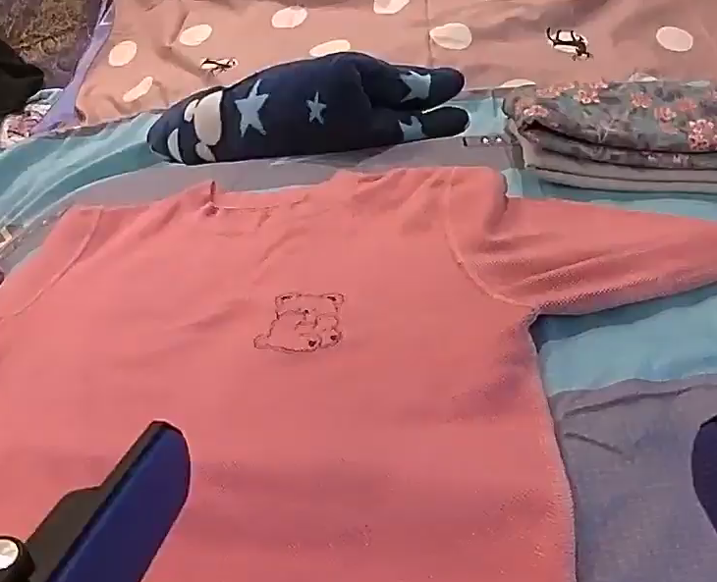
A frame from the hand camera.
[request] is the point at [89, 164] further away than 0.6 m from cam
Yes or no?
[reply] yes
